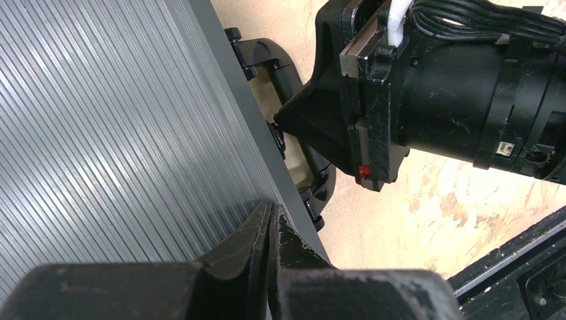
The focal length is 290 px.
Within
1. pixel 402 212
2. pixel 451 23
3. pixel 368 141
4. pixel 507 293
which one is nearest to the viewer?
pixel 451 23

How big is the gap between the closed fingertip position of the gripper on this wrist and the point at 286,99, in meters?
0.107

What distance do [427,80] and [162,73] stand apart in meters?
0.112

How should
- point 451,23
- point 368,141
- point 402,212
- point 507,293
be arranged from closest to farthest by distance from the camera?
point 451,23, point 368,141, point 402,212, point 507,293

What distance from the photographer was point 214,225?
0.471ft

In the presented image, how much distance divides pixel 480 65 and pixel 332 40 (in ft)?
0.184

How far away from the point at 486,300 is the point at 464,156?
0.328 m

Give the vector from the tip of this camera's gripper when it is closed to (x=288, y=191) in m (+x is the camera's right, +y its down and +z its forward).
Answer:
(0.008, -0.008, 0.008)

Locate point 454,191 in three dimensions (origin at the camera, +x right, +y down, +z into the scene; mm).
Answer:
(184, 34, 314)

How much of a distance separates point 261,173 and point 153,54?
0.074m

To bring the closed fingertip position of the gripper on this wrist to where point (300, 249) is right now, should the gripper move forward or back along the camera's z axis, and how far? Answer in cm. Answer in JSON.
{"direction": "back", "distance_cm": 6.3}

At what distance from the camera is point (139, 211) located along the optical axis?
0.134 m

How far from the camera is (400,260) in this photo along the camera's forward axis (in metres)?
0.305

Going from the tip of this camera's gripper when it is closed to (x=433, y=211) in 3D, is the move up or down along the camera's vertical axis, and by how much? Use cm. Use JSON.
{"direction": "down", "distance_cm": 3.0}

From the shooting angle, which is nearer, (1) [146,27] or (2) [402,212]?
(1) [146,27]

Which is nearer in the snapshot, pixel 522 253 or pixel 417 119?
pixel 417 119

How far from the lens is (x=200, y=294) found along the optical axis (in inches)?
1.43

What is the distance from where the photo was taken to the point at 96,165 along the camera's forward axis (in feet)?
0.415

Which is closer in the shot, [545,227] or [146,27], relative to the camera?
[146,27]

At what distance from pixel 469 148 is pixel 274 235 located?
0.086 m

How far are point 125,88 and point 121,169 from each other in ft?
0.118

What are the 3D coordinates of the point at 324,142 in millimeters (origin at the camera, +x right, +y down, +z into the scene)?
(25, -12, 188)

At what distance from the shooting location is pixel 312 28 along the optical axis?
0.811 feet

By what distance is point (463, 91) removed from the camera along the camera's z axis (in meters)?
0.106

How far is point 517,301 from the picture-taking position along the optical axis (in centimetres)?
35.9

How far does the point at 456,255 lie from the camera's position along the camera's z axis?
32.7 cm

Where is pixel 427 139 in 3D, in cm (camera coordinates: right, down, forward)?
(6.1, -1.0, 12.3)
